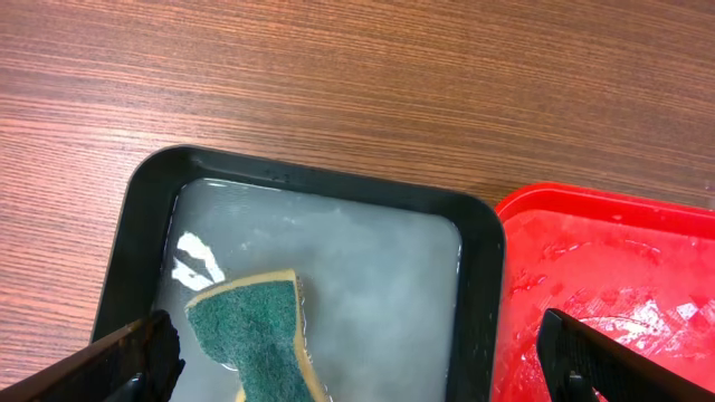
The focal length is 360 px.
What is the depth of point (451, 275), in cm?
21.7
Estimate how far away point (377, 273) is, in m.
0.214
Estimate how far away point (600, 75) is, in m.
0.252
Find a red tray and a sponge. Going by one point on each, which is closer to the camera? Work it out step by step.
Red tray: pixel (611, 251), depth ~ 23.1 cm
Sponge: pixel (244, 316), depth ~ 17.6 cm
Depths: 17.6 < 23.1
Closer to the camera: sponge
